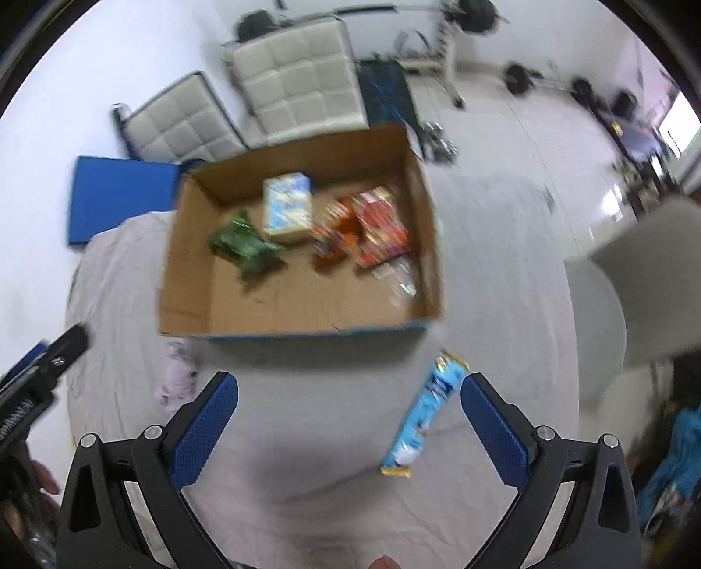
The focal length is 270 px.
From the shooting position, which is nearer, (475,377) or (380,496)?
(475,377)

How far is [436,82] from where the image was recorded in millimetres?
1419

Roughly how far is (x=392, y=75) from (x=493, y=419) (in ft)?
5.89

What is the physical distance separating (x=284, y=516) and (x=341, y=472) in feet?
0.40

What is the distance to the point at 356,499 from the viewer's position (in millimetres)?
279

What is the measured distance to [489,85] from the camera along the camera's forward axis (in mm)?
1360

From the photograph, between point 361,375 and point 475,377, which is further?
point 361,375

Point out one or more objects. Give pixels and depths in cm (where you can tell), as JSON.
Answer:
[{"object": "green packet", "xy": [245, 244], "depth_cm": 34.2}, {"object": "grey chair", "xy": [635, 271]}, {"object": "open cardboard box", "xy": [188, 263], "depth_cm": 34.1}, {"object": "pink pouch", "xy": [177, 371], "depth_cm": 33.6}]

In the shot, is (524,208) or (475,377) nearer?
(475,377)

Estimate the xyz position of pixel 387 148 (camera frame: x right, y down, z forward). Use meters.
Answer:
(0.052, -0.200, 0.327)

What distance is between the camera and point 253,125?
2.808 feet

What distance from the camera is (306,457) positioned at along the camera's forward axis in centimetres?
30.6

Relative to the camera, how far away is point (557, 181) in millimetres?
1086

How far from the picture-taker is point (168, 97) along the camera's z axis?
1.867 ft

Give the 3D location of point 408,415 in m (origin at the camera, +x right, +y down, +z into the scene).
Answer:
(0.070, 0.144, 0.296)

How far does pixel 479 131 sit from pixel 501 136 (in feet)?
0.47

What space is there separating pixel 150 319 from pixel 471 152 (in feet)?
5.05

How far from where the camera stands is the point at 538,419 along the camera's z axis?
265 mm
